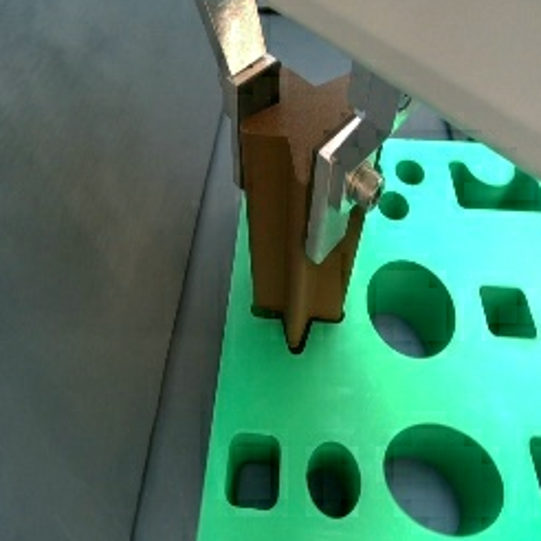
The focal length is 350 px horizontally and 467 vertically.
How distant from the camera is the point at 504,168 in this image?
262 mm

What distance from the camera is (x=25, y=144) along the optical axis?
20.9 cm

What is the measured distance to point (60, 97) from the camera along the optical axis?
235 millimetres

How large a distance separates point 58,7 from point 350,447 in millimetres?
302

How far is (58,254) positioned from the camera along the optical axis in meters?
0.208

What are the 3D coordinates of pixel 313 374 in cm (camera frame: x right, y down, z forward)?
(2.4, 4.4, 19.4)

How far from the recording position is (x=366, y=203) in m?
0.112

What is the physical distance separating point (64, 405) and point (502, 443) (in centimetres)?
23.4

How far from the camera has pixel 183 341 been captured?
26.0 cm

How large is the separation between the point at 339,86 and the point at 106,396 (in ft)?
0.608

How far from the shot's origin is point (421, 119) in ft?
1.203

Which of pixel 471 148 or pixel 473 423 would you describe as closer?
pixel 473 423

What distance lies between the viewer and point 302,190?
4.83 inches

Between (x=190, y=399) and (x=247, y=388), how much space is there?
68 mm

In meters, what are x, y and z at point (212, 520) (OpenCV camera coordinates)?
(-0.028, 0.089, 0.162)

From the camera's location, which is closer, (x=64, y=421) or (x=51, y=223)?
(x=64, y=421)

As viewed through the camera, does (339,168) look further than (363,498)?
No

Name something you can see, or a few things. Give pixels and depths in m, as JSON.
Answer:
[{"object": "tall brown star-section wooden prism", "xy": [291, 221], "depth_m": 0.138}]
